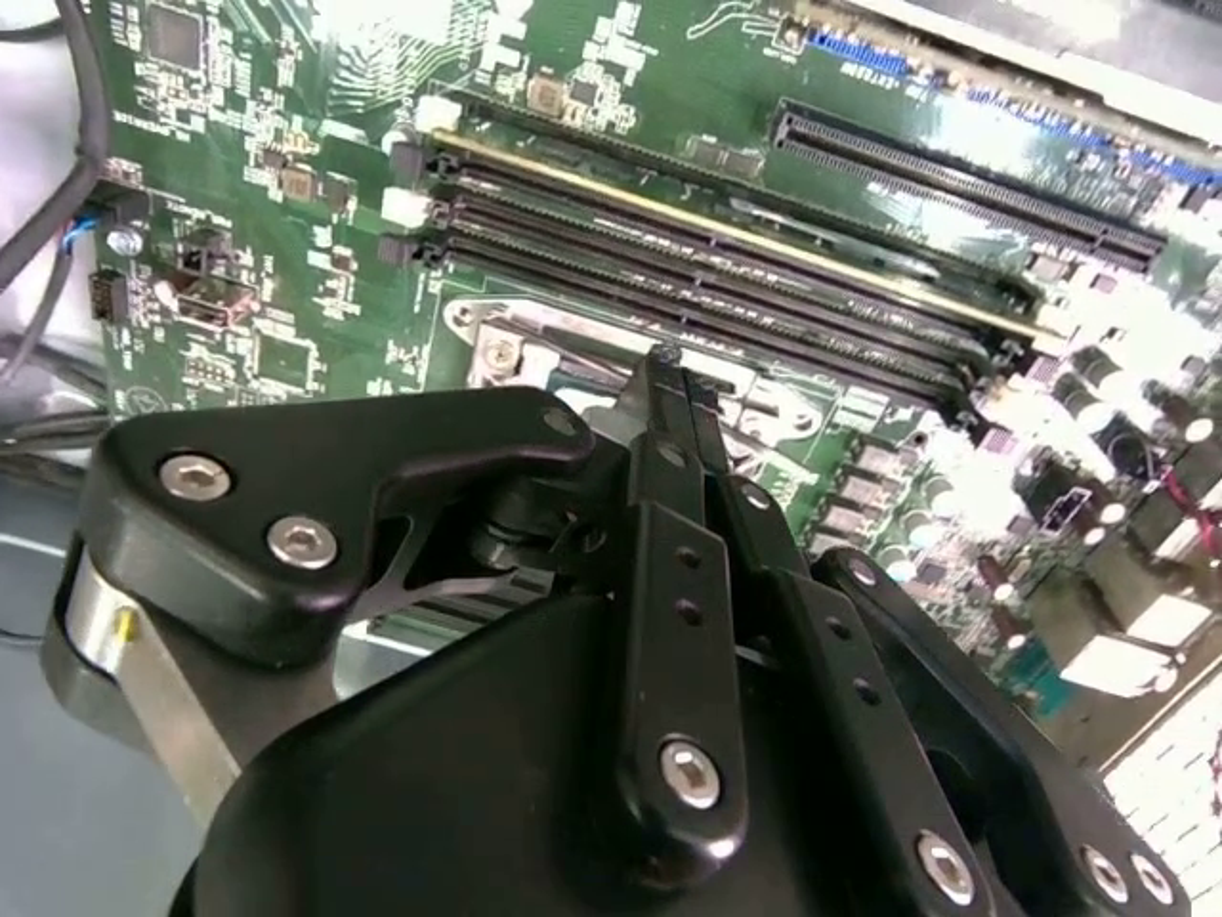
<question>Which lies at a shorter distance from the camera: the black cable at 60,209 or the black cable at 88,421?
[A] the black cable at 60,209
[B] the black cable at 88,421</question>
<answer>[A]</answer>
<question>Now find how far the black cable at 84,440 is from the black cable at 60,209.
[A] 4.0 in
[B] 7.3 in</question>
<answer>[A]</answer>
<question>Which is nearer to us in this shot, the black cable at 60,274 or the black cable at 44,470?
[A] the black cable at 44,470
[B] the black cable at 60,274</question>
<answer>[B]</answer>
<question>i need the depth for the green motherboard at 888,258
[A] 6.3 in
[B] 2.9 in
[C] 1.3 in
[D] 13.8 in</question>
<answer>[A]</answer>
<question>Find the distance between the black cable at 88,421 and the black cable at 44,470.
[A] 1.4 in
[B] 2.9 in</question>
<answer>[A]</answer>
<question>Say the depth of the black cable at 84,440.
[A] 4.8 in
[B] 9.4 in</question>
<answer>[B]</answer>
